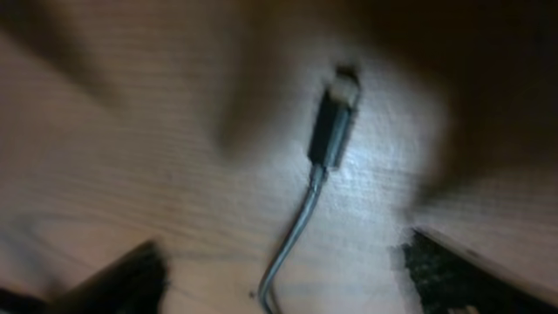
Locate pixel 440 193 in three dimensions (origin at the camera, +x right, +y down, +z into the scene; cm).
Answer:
(5.7, 1.3, 9.7)

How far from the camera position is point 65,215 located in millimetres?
195

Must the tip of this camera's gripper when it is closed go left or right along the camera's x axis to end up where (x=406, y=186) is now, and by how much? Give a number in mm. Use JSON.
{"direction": "right", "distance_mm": 46}

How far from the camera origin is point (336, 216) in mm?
117

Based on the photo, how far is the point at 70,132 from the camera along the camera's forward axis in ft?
0.464

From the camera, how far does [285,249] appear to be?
0.449ft

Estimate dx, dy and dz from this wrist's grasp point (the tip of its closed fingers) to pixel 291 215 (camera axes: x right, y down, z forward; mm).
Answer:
(7, -8, 31)

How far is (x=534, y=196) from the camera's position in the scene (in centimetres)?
8.8

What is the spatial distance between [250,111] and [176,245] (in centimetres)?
11.1

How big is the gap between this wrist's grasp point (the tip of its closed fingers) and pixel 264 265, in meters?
0.064

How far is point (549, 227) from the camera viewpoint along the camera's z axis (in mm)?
91

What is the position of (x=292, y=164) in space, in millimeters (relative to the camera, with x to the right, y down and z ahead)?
(6, 3, 109)

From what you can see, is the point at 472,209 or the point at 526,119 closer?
the point at 526,119

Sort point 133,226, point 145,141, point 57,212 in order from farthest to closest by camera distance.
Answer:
1. point 57,212
2. point 133,226
3. point 145,141

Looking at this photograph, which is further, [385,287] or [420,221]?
[385,287]

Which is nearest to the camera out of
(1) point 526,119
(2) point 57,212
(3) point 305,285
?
(1) point 526,119

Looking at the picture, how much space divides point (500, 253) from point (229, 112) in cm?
11.2

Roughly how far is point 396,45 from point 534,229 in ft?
0.258

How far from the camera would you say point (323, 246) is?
13.0 cm

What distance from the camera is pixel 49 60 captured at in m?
0.119

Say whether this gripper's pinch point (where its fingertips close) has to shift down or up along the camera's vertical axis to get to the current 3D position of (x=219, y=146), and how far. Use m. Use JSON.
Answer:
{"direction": "up", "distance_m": 0.038}

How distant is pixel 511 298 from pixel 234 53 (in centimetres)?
9.7

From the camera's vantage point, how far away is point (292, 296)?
0.530ft

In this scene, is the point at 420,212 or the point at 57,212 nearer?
the point at 420,212

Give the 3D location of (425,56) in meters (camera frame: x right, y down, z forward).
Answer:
(0.040, -0.027, 0.076)

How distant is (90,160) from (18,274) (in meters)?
0.282

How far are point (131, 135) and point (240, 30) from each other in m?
0.075
